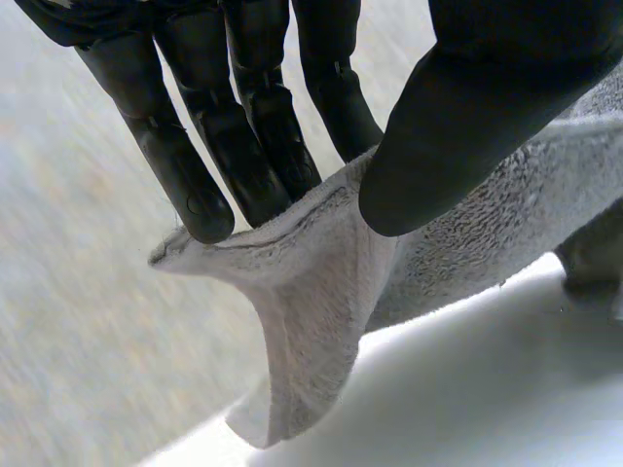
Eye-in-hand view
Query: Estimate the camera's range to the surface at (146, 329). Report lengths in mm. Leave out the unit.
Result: 566
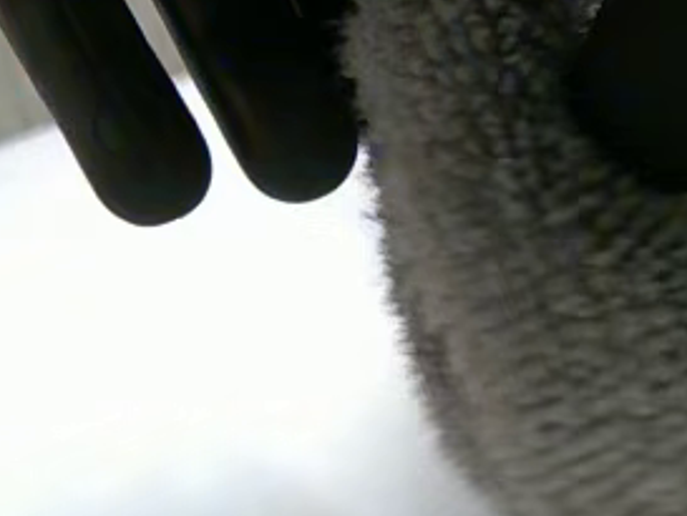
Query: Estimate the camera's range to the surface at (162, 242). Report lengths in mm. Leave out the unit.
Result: 474
